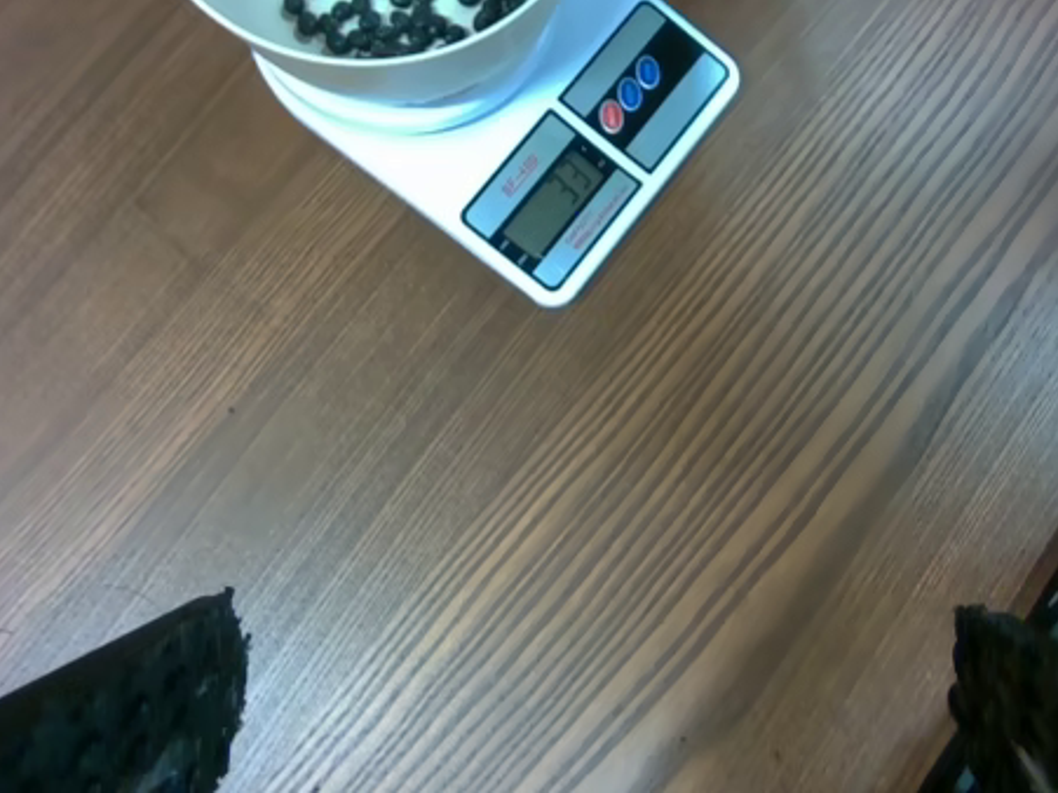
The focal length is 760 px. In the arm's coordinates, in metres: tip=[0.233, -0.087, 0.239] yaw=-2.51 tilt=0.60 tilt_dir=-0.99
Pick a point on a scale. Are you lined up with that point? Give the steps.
Scale: pixel (536, 160)
Going straight down, the gripper lands at: (593, 526)
Gap right in the picture ~ -0.028 m
Gap up in the picture ~ 0.164 m
Picture right, in the arm's axes = (cos(yaw), sin(yaw)) = (cos(-2.51), sin(-2.51)) = (-0.807, -0.590)
Picture up, in the arm's axes = (-sin(yaw), cos(yaw)) = (0.590, -0.807)
Move = gap right * picture right + gap up * picture up = -0.028 * (-0.807, -0.590) + 0.164 * (0.590, -0.807) = (0.119, -0.116) m
New position = tip + move = (0.233, -0.087) + (0.119, -0.116) = (0.352, -0.203) m
Distance to move = sqrt(0.119**2 + (-0.116)**2) = 0.166 m
Lined up (within 0.02 m)? 0.166 >= 0.02, so no
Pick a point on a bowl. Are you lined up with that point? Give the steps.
Bowl: pixel (407, 78)
Going straight down, the gripper lands at: (593, 526)
Gap right in the picture ~ -0.070 m
Gap up in the picture ~ 0.162 m
Picture right, in the arm's axes = (cos(yaw), sin(yaw)) = (cos(-2.51), sin(-2.51)) = (-0.807, -0.590)
Picture up, in the arm's axes = (-sin(yaw), cos(yaw)) = (0.590, -0.807)
Move = gap right * picture right + gap up * picture up = -0.070 * (-0.807, -0.590) + 0.162 * (0.590, -0.807) = (0.152, -0.089) m
New position = tip + move = (0.233, -0.087) + (0.152, -0.089) = (0.385, -0.176) m
Distance to move = sqrt(0.152**2 + (-0.089)**2) = 0.176 m
Lined up (within 0.02 m)? 0.176 >= 0.02, so no
